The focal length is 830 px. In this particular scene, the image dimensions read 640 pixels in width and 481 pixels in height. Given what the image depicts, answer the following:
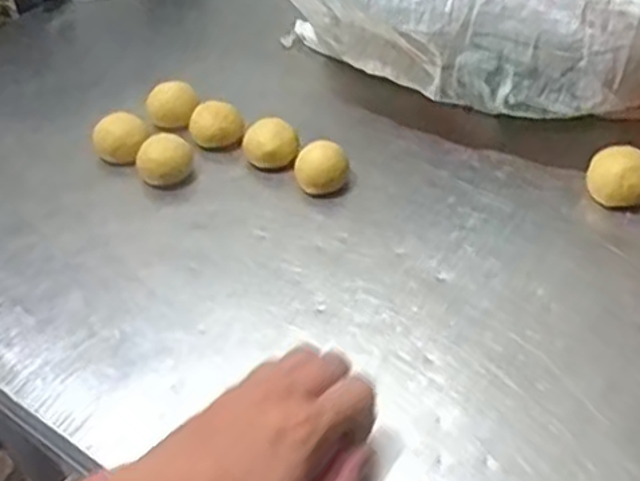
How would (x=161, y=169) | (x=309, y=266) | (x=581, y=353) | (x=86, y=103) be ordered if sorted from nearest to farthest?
(x=581, y=353) < (x=309, y=266) < (x=161, y=169) < (x=86, y=103)

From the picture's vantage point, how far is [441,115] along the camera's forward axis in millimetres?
745

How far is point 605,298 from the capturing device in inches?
22.02

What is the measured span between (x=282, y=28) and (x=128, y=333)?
38.3 centimetres

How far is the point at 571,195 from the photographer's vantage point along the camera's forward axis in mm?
641

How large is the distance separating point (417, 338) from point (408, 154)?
0.204 meters

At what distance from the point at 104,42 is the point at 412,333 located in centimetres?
47.6

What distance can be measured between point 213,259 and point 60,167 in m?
0.188

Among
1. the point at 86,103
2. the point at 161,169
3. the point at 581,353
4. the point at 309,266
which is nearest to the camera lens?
the point at 581,353

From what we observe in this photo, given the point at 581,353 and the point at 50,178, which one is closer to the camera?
the point at 581,353

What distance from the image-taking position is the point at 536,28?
59.4cm

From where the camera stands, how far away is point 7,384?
1.796 ft

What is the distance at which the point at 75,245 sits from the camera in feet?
2.038

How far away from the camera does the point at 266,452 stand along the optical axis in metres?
0.422

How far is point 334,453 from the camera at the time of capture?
1.440 ft

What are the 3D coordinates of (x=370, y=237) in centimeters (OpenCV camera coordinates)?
(3.8, -0.3, 61.8)

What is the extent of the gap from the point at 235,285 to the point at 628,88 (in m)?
0.321

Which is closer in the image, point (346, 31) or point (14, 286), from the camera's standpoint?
point (14, 286)

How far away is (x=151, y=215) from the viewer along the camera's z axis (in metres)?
0.649

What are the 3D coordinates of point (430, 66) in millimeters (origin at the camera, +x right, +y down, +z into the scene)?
(88, -138, 647)

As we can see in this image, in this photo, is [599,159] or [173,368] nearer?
[173,368]

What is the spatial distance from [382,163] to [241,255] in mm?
152

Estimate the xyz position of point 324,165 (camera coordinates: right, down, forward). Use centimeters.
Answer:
(0.3, -5.9, 65.1)
